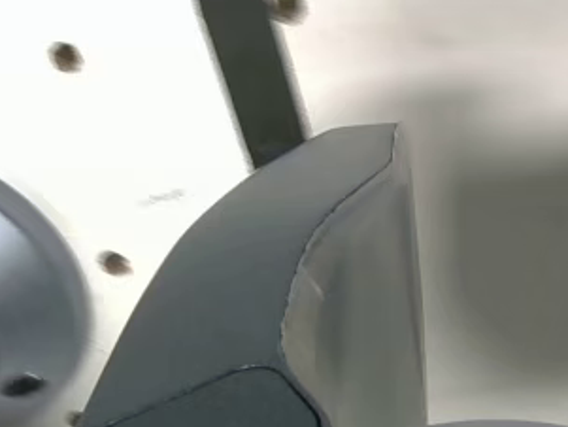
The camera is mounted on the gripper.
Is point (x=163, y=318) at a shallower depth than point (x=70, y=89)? Yes.
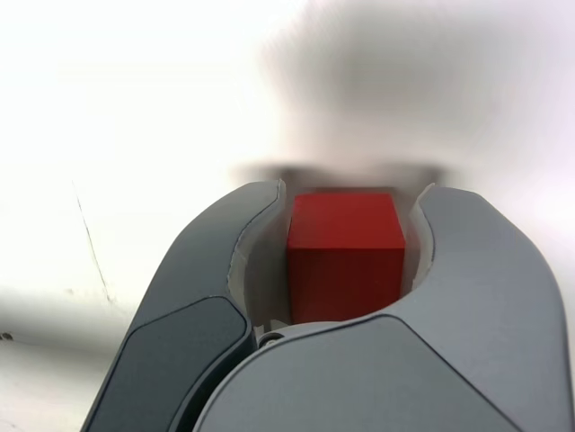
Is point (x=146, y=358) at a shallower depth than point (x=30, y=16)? Yes.
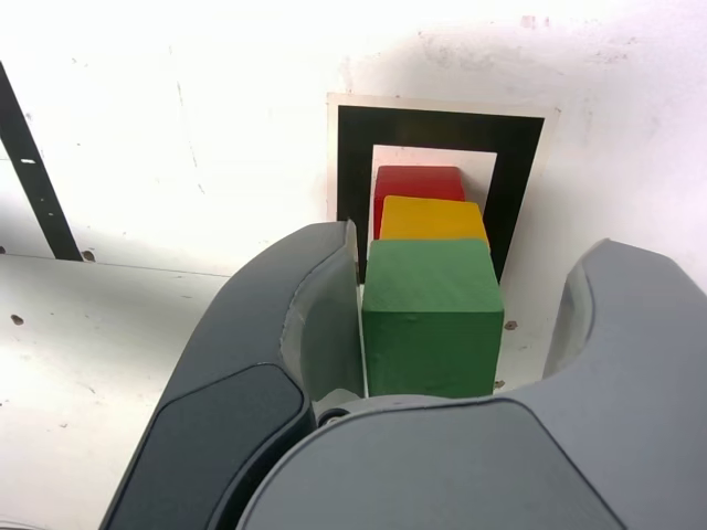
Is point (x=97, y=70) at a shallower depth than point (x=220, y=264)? Yes.
